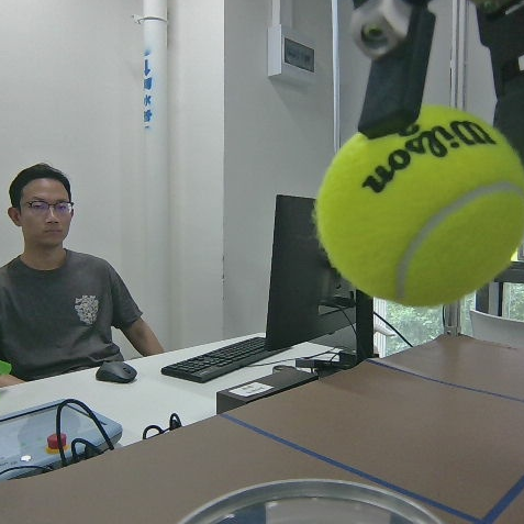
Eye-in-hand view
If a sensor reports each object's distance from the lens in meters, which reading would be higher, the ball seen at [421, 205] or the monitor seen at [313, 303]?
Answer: the monitor
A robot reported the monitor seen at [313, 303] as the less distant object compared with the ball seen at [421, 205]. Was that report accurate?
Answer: no
